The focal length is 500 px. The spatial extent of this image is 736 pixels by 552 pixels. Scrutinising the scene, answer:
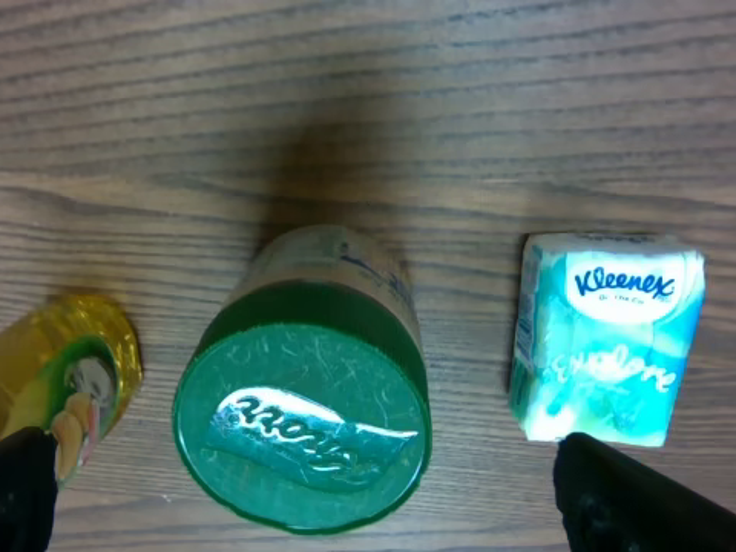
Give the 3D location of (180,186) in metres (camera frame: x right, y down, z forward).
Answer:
(-0.071, -0.034, 0.182)

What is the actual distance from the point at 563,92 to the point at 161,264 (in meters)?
0.160

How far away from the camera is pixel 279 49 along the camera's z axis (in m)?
0.166

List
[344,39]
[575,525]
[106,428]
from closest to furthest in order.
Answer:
[575,525] < [344,39] < [106,428]

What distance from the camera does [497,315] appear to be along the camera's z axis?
0.662 ft

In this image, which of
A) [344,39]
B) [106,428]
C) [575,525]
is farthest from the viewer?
[106,428]

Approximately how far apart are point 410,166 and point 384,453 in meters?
0.105

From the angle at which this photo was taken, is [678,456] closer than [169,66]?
No

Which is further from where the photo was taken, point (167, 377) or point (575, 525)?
point (167, 377)

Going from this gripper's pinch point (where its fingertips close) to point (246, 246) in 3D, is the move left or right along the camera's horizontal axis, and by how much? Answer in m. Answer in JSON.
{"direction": "left", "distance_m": 0.038}

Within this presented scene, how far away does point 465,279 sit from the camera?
0.196 m

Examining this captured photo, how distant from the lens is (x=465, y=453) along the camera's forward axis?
227 mm

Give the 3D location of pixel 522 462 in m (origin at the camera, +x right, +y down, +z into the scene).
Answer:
(0.068, 0.083, 0.228)

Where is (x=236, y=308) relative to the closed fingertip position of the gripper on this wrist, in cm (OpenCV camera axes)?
(-2.2, -2.6, 2.5)

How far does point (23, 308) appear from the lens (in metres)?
0.202

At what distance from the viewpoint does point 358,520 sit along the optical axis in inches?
4.67

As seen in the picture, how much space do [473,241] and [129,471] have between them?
19.6cm

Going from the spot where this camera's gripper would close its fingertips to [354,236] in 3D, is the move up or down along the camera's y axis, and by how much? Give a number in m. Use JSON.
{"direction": "up", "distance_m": 0.048}

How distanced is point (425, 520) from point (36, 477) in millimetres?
200

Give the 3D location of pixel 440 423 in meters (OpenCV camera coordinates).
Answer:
(0.031, 0.065, 0.221)

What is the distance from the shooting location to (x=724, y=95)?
0.565ft

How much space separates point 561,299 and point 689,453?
0.112 m

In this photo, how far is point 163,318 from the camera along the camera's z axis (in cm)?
20.3

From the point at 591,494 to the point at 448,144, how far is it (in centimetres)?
12.3

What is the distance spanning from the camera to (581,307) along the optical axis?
17.3 cm

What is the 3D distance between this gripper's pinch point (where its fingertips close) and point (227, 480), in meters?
0.037
